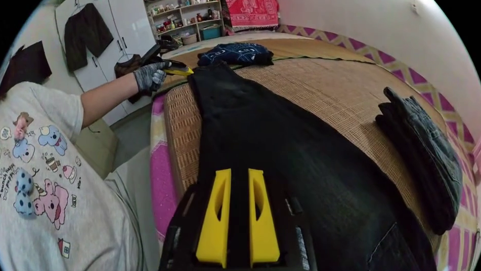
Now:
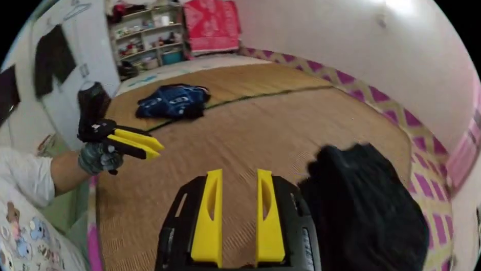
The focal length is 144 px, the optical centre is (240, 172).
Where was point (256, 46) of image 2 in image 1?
[295, 23]
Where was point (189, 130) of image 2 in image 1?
[264, 71]
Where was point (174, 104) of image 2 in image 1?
[244, 52]
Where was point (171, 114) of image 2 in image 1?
[242, 59]
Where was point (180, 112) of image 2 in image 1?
[252, 57]
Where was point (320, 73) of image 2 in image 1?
[362, 51]
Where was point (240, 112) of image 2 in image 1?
[305, 65]
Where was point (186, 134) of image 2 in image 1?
[262, 72]
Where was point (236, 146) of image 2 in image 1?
[312, 82]
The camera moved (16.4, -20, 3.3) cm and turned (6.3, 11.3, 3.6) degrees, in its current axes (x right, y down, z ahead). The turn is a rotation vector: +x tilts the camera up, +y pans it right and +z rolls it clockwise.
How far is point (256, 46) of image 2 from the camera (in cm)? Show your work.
In image 1: (295, 23)
Lens distortion: too large to triangulate
Estimated depth ≈ 181.6 cm
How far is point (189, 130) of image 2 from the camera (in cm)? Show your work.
In image 1: (264, 71)
Lens distortion: too large to triangulate
Estimated depth ≈ 52.5 cm
